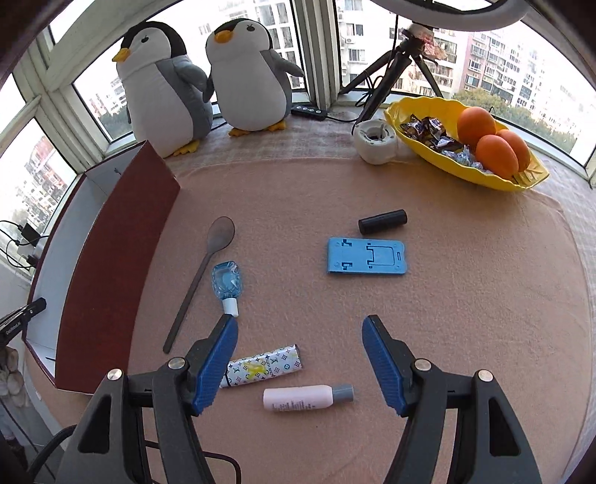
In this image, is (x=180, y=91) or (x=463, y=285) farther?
(x=180, y=91)

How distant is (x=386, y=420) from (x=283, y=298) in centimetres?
14.9

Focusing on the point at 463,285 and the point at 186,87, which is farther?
the point at 186,87

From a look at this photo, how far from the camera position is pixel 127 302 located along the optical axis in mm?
211

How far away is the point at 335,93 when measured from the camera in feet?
1.125

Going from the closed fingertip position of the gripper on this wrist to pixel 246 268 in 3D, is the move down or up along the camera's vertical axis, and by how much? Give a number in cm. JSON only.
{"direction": "up", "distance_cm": 2.6}

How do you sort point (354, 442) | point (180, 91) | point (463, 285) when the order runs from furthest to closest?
point (180, 91), point (463, 285), point (354, 442)

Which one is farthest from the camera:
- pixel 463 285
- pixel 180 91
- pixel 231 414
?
pixel 180 91

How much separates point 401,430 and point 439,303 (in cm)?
12.4

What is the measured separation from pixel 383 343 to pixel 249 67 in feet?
1.212

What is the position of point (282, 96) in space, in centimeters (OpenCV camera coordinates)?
(-2.6, -25.8, 29.9)

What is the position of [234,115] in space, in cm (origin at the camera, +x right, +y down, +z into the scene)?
(-10.8, -24.0, 32.1)

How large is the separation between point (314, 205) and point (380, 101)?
0.200 metres

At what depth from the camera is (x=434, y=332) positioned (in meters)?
0.177

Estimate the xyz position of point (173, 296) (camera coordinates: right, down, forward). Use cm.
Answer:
(-14.2, 4.3, 23.1)

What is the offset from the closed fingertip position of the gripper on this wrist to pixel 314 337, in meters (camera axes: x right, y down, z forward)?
(0.012, 0.033, 0.064)

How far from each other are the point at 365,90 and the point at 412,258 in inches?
14.13

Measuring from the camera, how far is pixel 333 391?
0.159 m

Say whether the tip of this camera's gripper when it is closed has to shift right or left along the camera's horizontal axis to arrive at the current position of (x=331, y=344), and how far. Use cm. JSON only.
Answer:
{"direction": "right", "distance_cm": 2.7}

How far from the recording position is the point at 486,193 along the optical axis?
0.778ft

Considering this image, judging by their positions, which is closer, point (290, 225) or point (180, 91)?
point (290, 225)

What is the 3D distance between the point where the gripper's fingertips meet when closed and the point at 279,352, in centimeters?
7.0

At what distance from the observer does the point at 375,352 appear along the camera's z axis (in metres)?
0.091

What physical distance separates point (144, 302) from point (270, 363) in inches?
7.02

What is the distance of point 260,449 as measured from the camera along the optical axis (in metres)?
0.149

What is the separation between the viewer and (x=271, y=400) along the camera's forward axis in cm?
15.5

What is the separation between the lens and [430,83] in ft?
0.865
